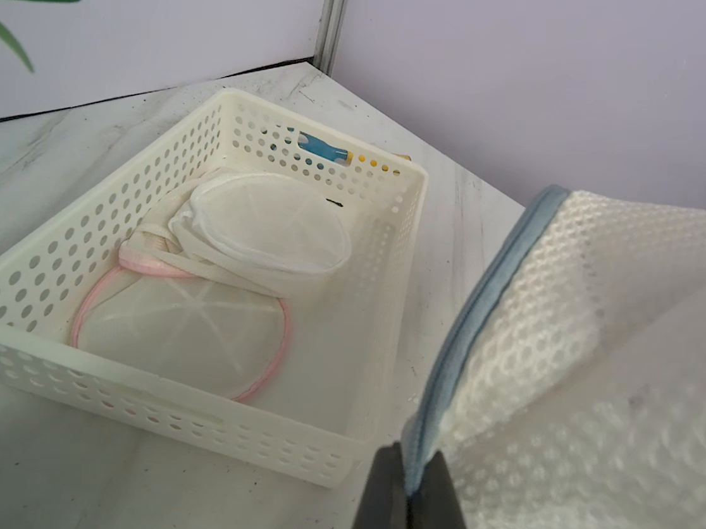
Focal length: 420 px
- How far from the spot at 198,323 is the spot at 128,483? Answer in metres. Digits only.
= 0.11
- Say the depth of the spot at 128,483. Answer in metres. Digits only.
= 0.31
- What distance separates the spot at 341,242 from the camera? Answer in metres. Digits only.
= 0.47
